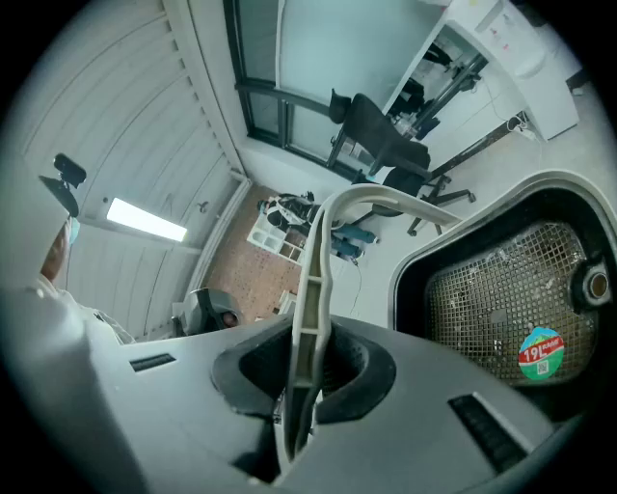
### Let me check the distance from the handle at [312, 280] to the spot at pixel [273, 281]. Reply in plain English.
Straight-line distance, the handle at [312, 280] to the spot at pixel [273, 281]: 2.89 meters.

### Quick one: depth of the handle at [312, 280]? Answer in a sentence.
Judging by eye, the handle at [312, 280] is 0.09 meters from the camera.

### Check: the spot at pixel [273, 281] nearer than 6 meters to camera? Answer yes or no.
Yes.

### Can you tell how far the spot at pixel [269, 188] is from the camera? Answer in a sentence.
The spot at pixel [269, 188] has a depth from the camera of 2.92 meters.

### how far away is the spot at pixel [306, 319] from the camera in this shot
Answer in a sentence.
Along the camera's viewing axis, the spot at pixel [306, 319] is 0.08 meters out.

